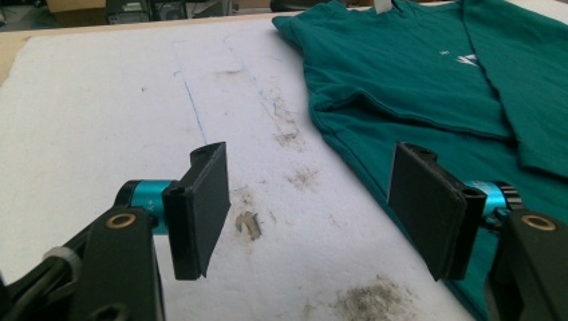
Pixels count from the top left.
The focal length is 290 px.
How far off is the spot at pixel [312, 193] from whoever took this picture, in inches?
It's roughly 6 inches from the lens.
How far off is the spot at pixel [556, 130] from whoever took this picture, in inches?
It's roughly 8 inches from the lens.
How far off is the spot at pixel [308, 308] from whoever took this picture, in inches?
It's roughly 4 inches from the lens.
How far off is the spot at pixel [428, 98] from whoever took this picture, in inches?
It's roughly 9 inches from the lens.
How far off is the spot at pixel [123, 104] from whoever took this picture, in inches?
It's roughly 8 inches from the lens.
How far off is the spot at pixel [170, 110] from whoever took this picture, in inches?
It's roughly 8 inches from the lens.
